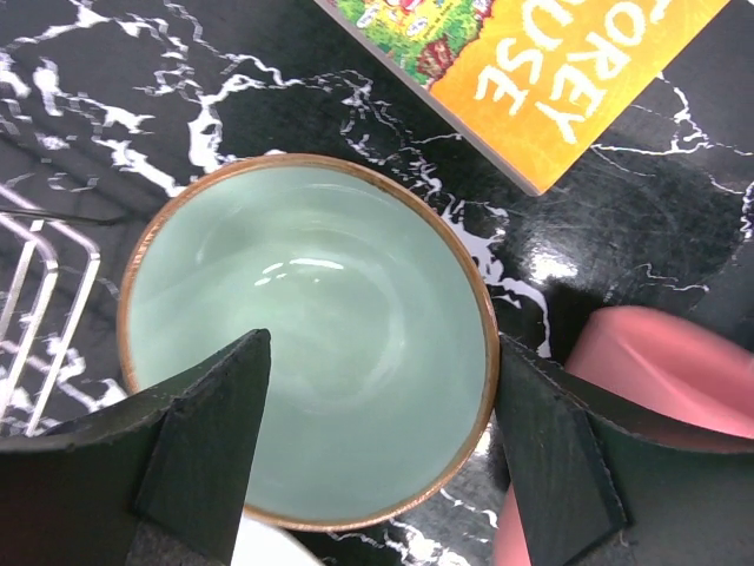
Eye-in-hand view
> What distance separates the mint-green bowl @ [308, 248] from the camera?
Along the camera's viewing axis, the mint-green bowl is 163 millimeters out.
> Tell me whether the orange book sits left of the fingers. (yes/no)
no
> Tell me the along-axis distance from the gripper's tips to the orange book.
Along the tool axis, the orange book sits beyond the tool tip by 67 millimeters.
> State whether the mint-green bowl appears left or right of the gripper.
Horizontally, the mint-green bowl is offset from the gripper to the left.
